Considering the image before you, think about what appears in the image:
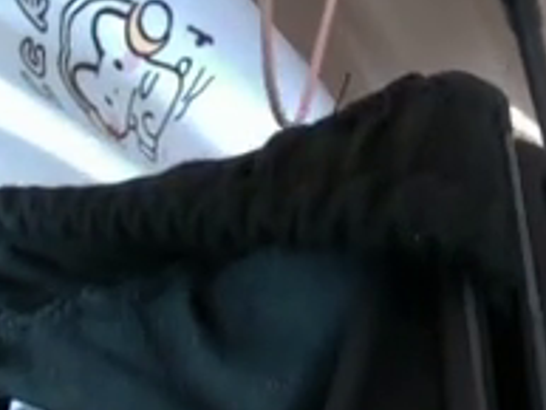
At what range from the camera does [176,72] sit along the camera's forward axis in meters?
0.892

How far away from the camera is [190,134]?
955 millimetres

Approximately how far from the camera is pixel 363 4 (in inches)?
42.77

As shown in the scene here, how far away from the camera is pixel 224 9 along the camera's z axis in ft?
2.892

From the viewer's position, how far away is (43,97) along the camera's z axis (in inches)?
27.32

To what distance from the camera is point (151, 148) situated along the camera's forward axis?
87.9 centimetres
